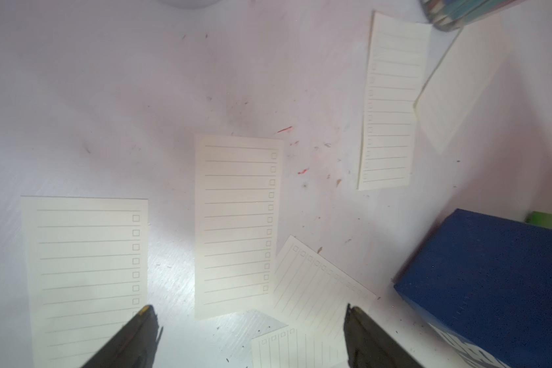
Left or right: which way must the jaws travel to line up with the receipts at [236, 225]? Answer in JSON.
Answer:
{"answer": "left"}
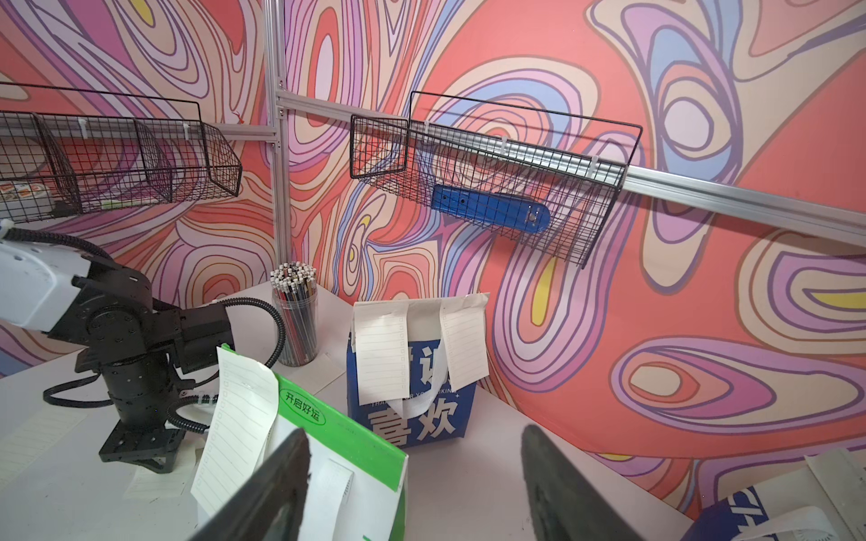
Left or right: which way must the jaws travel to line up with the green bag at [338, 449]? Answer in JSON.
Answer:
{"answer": "left"}
